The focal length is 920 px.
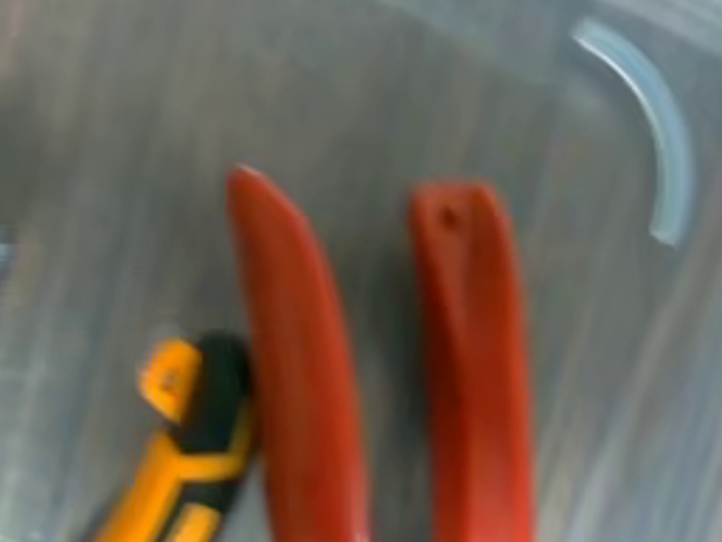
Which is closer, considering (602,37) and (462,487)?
(462,487)

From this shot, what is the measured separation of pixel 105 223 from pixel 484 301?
6.1 centimetres

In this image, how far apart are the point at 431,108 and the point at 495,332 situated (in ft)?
0.131

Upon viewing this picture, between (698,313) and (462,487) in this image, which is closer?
(462,487)

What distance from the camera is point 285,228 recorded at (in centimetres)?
12.5

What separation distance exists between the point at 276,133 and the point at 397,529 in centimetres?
6.9

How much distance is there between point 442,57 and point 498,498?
0.071 metres

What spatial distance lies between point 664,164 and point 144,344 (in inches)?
3.56

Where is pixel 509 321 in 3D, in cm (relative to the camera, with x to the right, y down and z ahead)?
(2.1, 0.8, 13.8)

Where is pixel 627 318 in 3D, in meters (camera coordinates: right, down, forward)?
(0.044, 0.008, 0.160)

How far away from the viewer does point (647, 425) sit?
161 millimetres

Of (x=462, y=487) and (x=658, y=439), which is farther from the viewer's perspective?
(x=658, y=439)

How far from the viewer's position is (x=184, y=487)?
0.417ft

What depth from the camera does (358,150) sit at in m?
0.152

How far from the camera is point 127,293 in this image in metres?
0.147

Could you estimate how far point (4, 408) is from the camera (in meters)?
0.144

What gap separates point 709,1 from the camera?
0.530 ft

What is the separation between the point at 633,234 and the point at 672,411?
3.1cm

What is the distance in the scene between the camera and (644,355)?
16.1 cm

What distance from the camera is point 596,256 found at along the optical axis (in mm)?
159

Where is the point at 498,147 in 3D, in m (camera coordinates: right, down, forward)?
(0.022, -0.020, 0.156)
